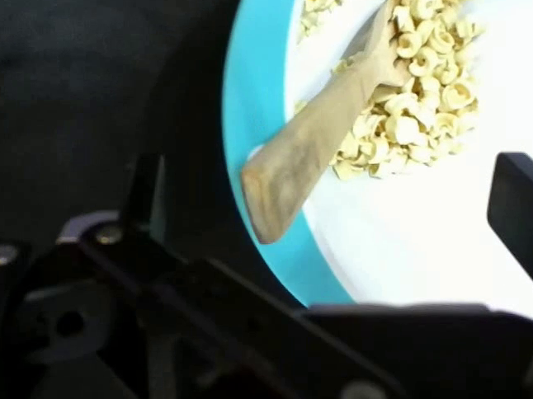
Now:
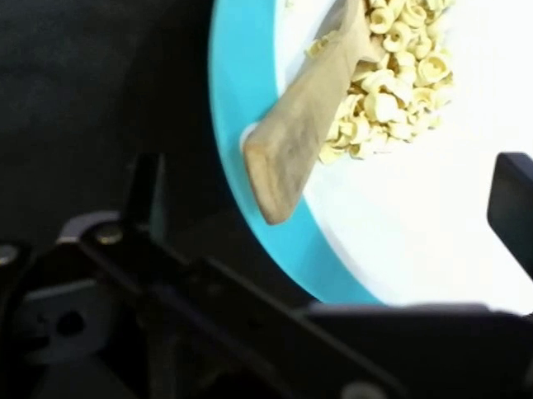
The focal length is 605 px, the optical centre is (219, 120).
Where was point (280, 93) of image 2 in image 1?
[288, 116]
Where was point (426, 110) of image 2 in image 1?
[448, 135]
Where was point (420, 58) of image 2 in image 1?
[445, 84]
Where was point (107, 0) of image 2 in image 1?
[143, 11]
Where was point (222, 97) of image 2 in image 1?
[232, 119]
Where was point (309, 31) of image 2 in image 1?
[336, 51]
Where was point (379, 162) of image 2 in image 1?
[396, 183]
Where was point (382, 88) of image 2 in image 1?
[404, 111]
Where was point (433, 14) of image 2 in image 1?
[462, 41]
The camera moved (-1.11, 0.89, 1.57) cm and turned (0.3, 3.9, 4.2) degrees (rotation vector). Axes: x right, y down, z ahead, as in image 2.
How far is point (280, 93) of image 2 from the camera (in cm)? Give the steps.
Match in image 1: (288, 116)
Lens distortion: small
Without the rotation = (288, 116) rotated by (-0.3, -3.9, -4.2) degrees = (246, 116)
Parallax in x = 246 - 280 = -34 px
Pixels from centre = 246 - 219 = 27 px
Depth = (focal length × move right - pixels from centre × move ahead) / parallax = (605 × (-1.11) - 27 × 1.57) / (-34) = (-671.55 - 42.39) / (-34) = -713.94 / (-34) = 21.0 cm
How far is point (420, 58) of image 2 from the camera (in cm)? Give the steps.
Match in image 1: (445, 84)
Lens distortion: small
Without the rotation = (445, 84) rotated by (-0.3, -3.9, -4.2) degrees = (396, 73)
Parallax in x = 396 - 420 = -24 px
Pixels from centre = 396 - 219 = 177 px
Depth = (focal length × move right - pixels from centre × move ahead) / parallax = (605 × (-1.11) - 177 × 1.57) / (-24) = (-671.55 - 277.89) / (-24) = -949.44 / (-24) = 39.6 cm
